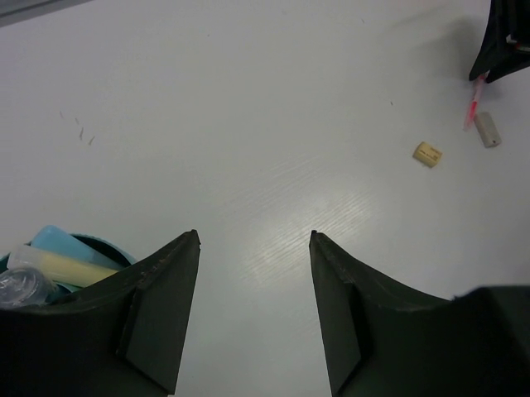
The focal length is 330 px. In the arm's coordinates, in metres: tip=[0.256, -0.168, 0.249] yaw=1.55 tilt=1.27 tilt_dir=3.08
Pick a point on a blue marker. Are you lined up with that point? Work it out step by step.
Blue marker: pixel (56, 240)
Where the gripper would land, going straight down: (240, 297)
Gap right in the picture ~ -0.155 m
Gap up in the picture ~ 0.033 m
Picture right, in the arm's axes = (cos(yaw), sin(yaw)) = (cos(1.55), sin(1.55)) = (0.021, 1.000)
Picture up, in the arm's axes = (-sin(yaw), cos(yaw)) = (-1.000, 0.021)
Move = gap right * picture right + gap up * picture up = -0.155 * (0.021, 1.000) + 0.033 * (-1.000, 0.021) = (-0.036, -0.154) m
Goal = tip + move = (0.256, -0.168) + (-0.036, -0.154) = (0.220, -0.322) m
Distance to move = sqrt((-0.036)**2 + (-0.154)**2) = 0.158 m
Lined up (within 0.02 m)? 0.158 >= 0.02, so no
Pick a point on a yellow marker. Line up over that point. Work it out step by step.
Yellow marker: pixel (79, 270)
Where the gripper would land, going straight down: (240, 297)
Gap right in the picture ~ -0.135 m
Gap up in the picture ~ 0.009 m
Picture right, in the arm's axes = (cos(yaw), sin(yaw)) = (cos(1.55), sin(1.55)) = (0.021, 1.000)
Picture up, in the arm's axes = (-sin(yaw), cos(yaw)) = (-1.000, 0.021)
Move = gap right * picture right + gap up * picture up = -0.135 * (0.021, 1.000) + 0.009 * (-1.000, 0.021) = (-0.012, -0.135) m
Goal = tip + move = (0.256, -0.168) + (-0.012, -0.135) = (0.244, -0.303) m
Distance to move = sqrt((-0.012)**2 + (-0.135)**2) = 0.136 m
Lined up before moving (within 0.02 m)? 0.136 >= 0.02, so no
